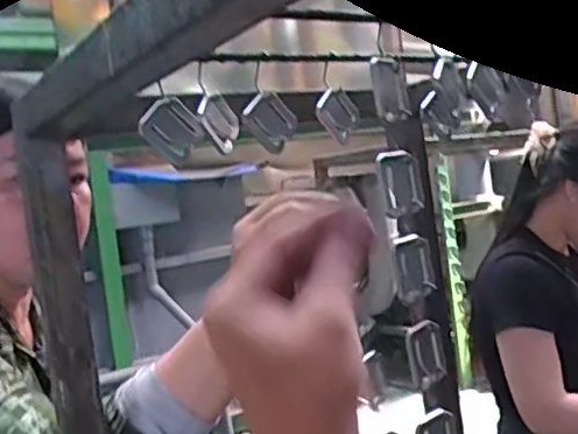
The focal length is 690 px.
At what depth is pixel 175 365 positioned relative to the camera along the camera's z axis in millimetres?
573

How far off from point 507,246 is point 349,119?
0.859m

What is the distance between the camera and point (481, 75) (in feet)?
1.524

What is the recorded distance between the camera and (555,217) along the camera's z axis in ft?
4.063

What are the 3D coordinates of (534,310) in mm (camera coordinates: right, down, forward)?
(421, 161, 1174)

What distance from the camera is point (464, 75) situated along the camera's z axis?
45.6cm

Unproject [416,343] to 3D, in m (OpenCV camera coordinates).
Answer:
(0.078, 0.077, 0.422)

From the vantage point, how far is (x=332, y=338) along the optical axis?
0.938 ft

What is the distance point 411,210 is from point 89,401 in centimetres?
28.0

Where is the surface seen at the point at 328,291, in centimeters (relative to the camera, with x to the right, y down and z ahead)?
(1.7, 3.2, 30.1)

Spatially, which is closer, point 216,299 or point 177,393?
point 216,299

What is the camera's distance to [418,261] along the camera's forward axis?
17.07 inches

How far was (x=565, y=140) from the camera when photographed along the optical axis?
1.207m

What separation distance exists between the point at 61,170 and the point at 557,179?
96.1 centimetres

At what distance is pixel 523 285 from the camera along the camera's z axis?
1162mm

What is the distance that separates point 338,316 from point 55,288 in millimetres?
299

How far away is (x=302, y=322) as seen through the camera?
0.291 metres

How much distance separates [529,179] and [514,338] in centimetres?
32.0

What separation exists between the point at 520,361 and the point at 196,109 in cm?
87.2

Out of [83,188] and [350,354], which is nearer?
[350,354]

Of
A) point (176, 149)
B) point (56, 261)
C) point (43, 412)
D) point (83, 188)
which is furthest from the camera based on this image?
point (83, 188)

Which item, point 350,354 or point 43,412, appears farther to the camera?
point 43,412

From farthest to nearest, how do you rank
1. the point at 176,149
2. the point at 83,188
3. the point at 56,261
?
the point at 83,188 > the point at 56,261 > the point at 176,149
